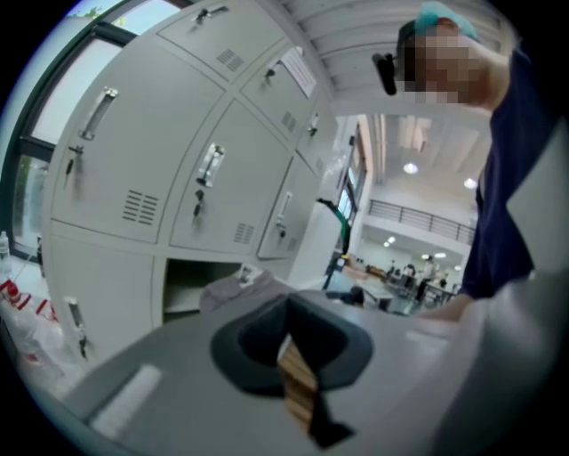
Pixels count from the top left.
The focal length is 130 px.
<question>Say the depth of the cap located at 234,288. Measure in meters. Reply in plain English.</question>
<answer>The image puts the cap located at 234,288 at a depth of 0.25 metres.</answer>
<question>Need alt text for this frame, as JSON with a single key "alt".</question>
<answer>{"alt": "Fisheye wrist-camera view of a light table beside grey metal lockers, with a person in a dark top standing on the right"}</answer>
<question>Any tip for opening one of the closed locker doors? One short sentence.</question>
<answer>Pull it gently by its handle, and don't knock the key hanging from the lock.</answer>
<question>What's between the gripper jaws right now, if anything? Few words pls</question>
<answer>A brown striped piece</answer>
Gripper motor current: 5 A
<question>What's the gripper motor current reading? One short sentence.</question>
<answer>The gripper motor current reads 5 A.</answer>
